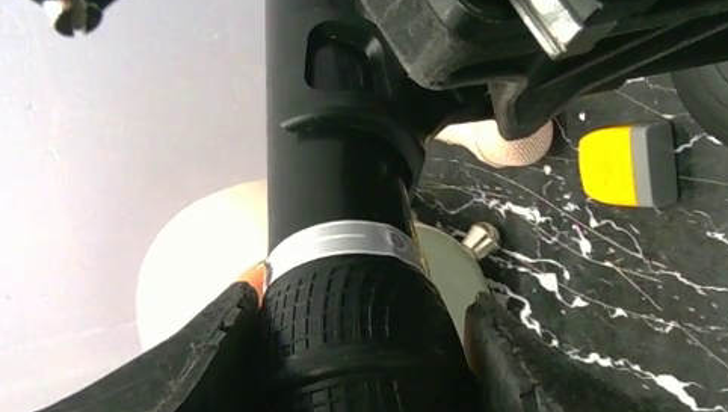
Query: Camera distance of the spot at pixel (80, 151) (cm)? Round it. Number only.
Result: 57
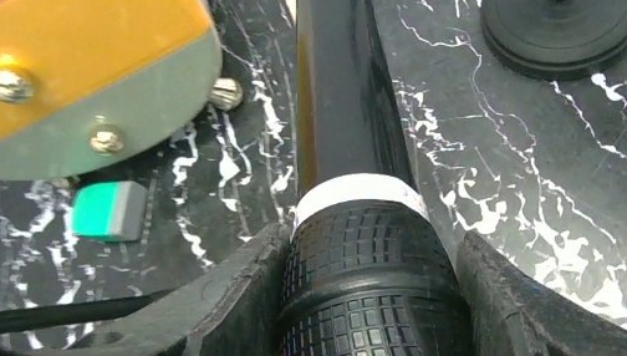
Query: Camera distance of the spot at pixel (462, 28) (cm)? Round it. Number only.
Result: 39
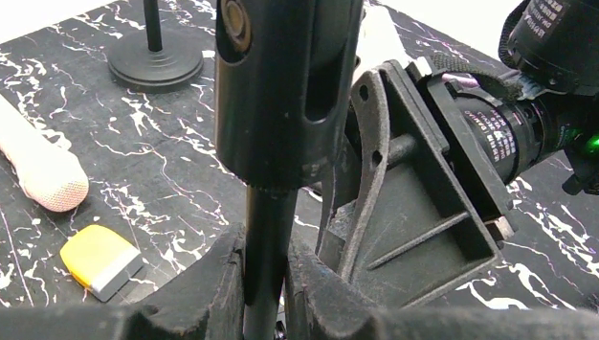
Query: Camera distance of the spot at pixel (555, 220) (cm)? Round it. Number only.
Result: 44
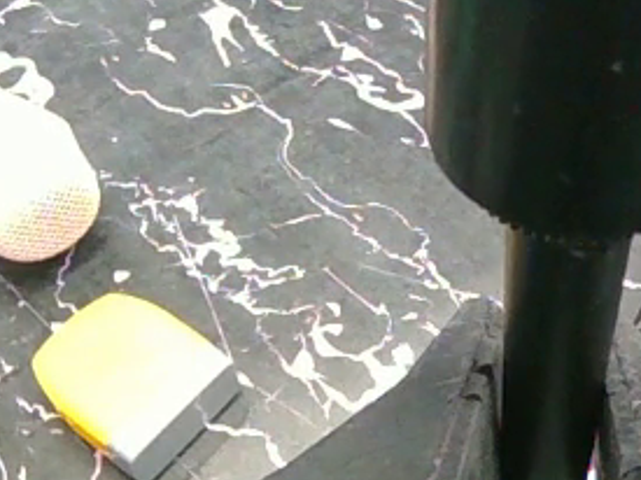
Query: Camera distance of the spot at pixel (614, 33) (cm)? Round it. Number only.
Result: 7
